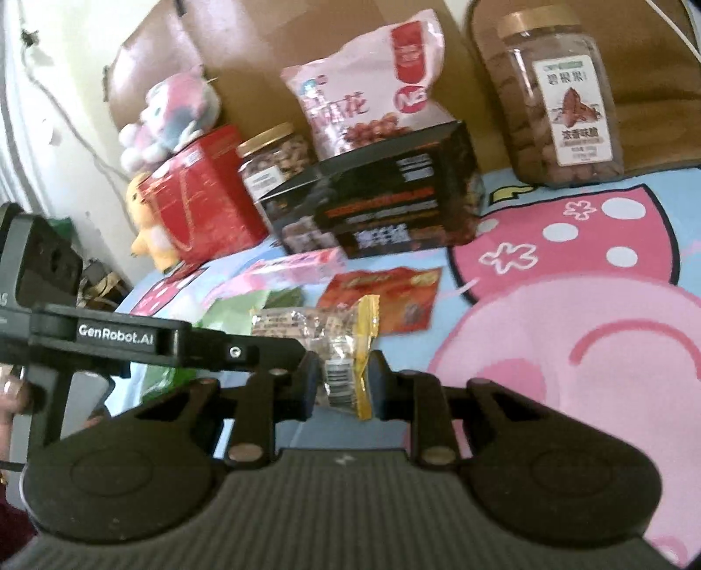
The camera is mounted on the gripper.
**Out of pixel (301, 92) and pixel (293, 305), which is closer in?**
Pixel (293, 305)

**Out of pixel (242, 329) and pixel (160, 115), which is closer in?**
Pixel (242, 329)

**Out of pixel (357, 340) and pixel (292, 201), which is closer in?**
Pixel (357, 340)

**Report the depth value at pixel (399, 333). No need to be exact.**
Approx. 191 millimeters

